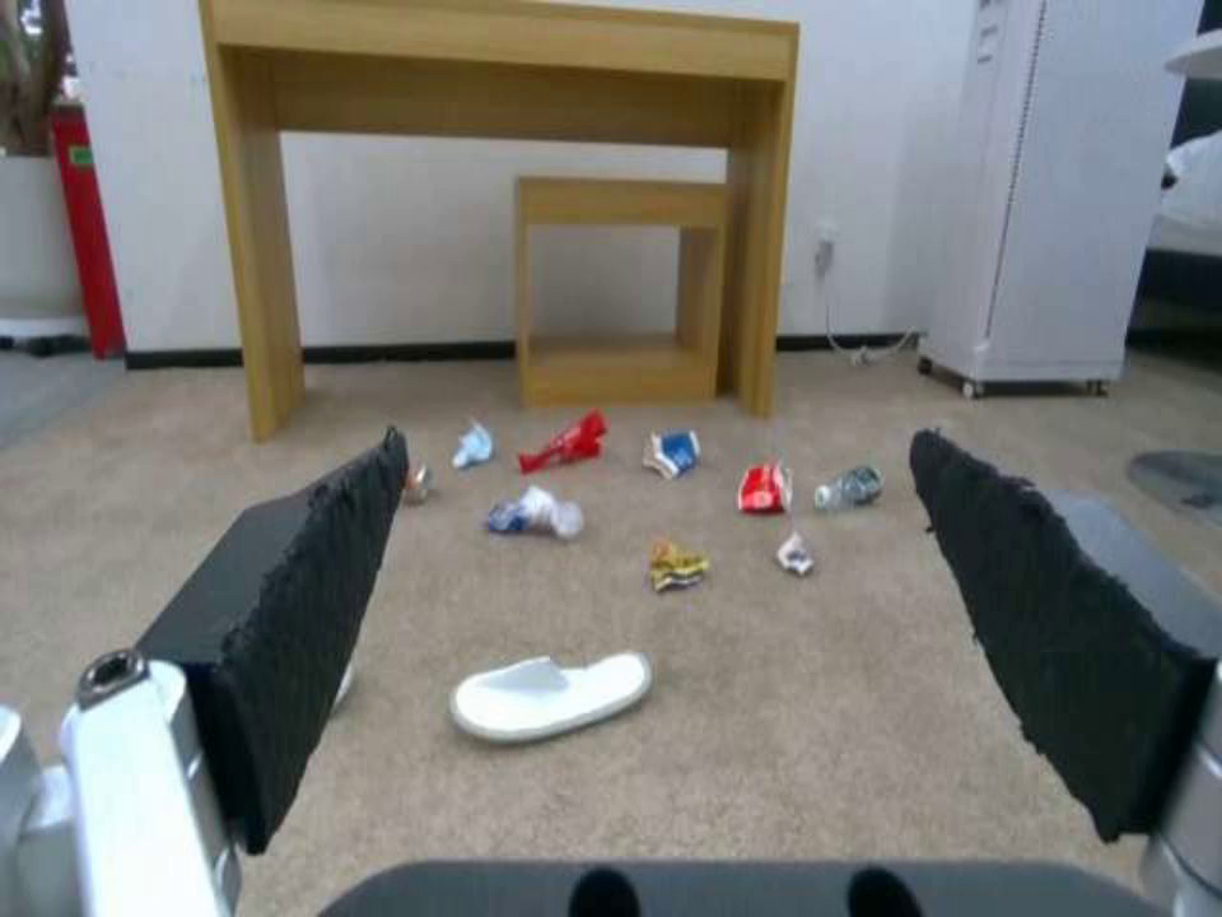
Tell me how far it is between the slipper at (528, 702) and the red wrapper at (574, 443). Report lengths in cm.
70.9cm
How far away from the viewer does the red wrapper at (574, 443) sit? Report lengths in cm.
142.1cm
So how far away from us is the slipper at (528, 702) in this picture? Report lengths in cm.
75.8cm
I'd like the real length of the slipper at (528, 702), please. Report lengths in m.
0.254m
